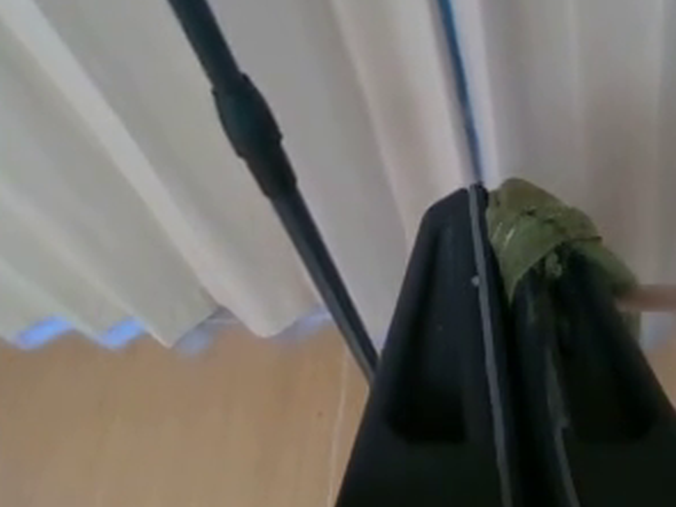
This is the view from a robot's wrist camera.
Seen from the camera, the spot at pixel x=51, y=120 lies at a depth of 0.973 m.
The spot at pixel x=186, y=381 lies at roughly 1.341 m from the camera.
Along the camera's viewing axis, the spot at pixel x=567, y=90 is 0.794 m out.
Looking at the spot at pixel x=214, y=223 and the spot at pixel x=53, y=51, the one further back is the spot at pixel x=214, y=223.
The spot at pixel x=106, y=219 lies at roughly 1.129 m from the camera.
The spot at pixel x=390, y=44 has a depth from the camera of 0.754 m.
